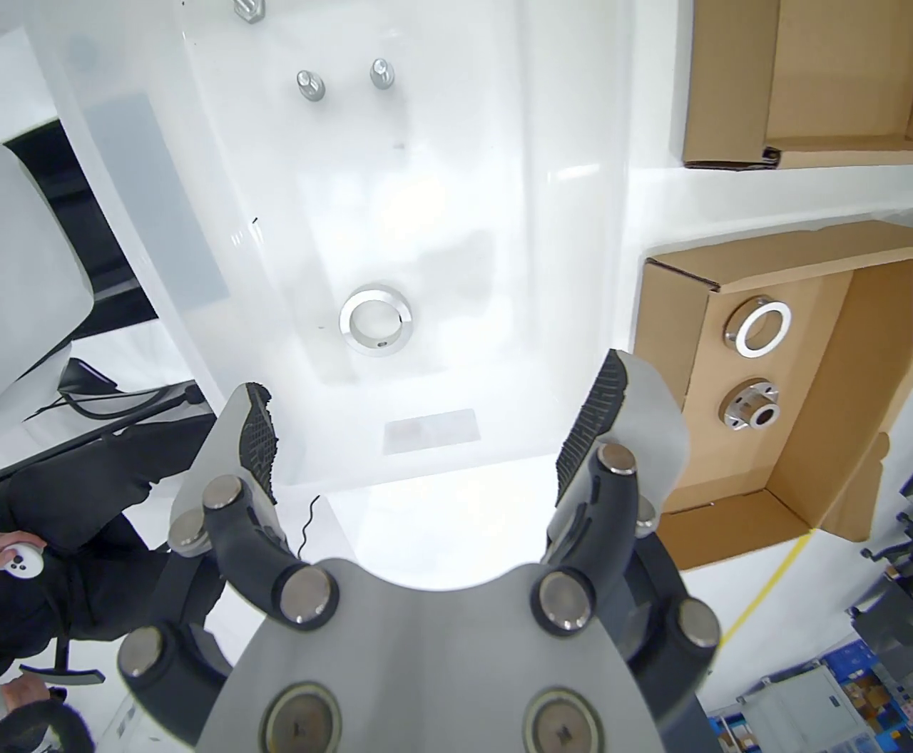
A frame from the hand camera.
The flanged hub located at [750, 406]: how wide in cm?
=> 4.7 cm
Quick one: depth of the flanged hub located at [750, 406] in cm?
=> 29.8 cm
